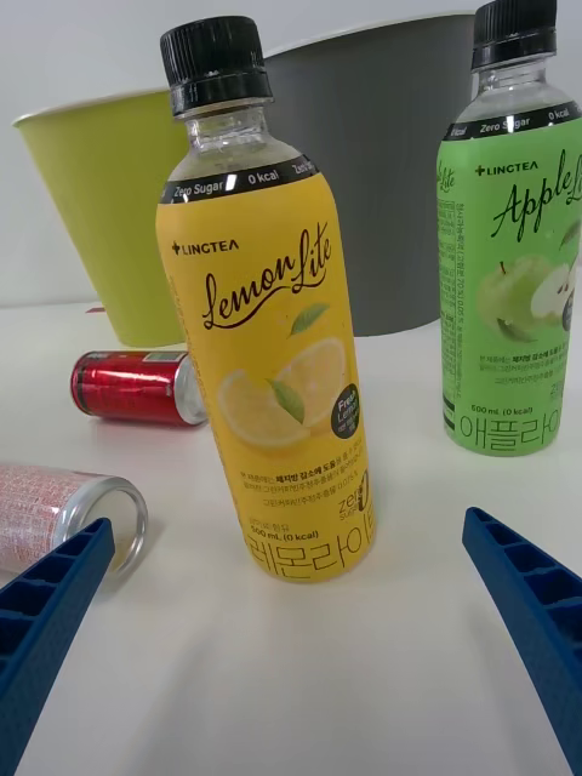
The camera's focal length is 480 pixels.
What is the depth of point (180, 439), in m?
0.338
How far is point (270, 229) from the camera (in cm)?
13.9
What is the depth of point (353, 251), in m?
0.395
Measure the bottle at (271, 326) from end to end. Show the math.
Physical size ≈ 20.3 cm
Edge pixels: (195, 21), (334, 575)
Size in pixels = √((334 - 195)² + (575 - 21)²) = 571 px
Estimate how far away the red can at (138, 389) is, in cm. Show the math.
Physical size ≈ 5.0 cm
Edge pixels: (138, 352), (138, 420)
Size in pixels = 420 - 352 = 68 px
Distance = focal length × physical size / size in pixels = 480 × 5.0 / 68 = 35.3 cm
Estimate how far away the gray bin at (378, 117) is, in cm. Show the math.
Physical size ≈ 22.5 cm
Edge pixels: (370, 29), (370, 334)
Size in pixels = 334 - 29 = 305 px
Distance = focal length × physical size / size in pixels = 480 × 22.5 / 305 = 35.4 cm
